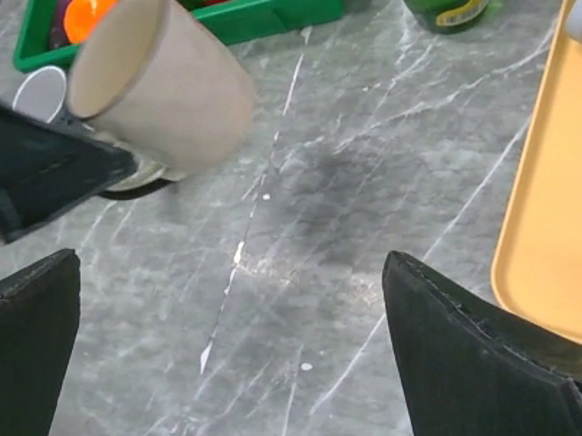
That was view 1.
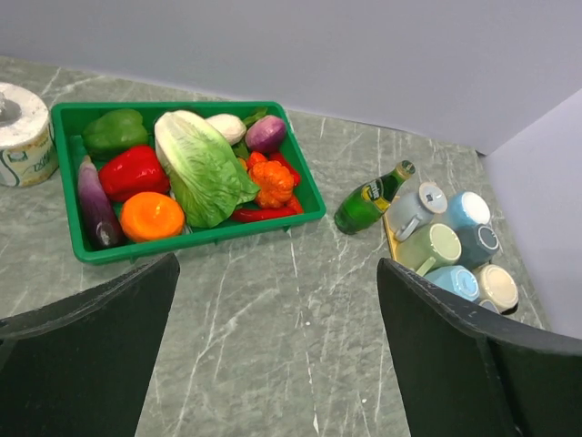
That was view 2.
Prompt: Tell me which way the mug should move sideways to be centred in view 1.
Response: right

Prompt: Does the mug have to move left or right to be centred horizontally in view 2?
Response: left

